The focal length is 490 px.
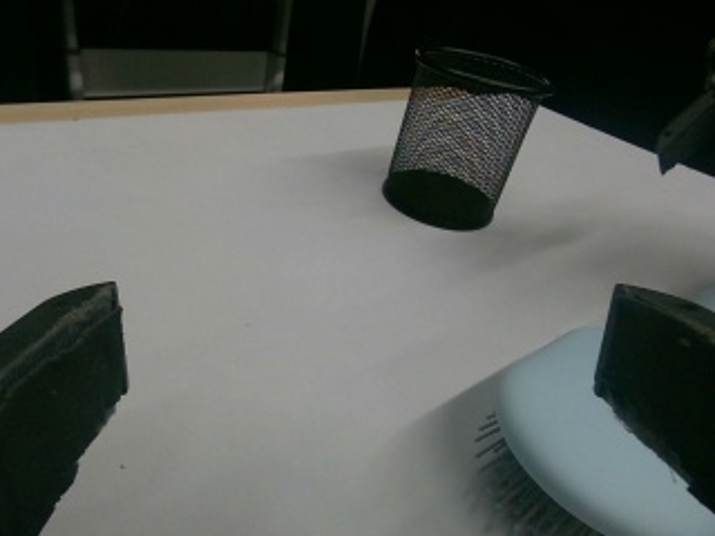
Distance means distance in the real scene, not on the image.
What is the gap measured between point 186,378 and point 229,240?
0.337 ft

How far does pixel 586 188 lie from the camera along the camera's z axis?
0.47m

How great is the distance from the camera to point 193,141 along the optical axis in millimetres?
364

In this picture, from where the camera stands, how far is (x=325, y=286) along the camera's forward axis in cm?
25.7

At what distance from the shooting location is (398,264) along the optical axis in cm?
29.1

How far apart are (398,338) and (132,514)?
136 millimetres

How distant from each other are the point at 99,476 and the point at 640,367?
0.15 metres

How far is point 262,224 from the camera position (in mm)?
292

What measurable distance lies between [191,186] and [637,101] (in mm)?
1101

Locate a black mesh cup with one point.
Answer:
[463, 135]

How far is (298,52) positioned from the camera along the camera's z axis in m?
1.94

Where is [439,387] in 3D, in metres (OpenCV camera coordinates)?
(0.035, 0.053, 0.218)

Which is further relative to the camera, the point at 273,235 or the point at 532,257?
the point at 532,257

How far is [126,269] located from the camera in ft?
0.76

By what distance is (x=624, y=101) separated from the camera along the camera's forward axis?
3.674 feet

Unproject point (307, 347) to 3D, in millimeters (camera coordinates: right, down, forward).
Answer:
(-23, 36, 219)

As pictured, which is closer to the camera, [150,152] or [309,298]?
[309,298]

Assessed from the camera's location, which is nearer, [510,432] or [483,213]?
[510,432]
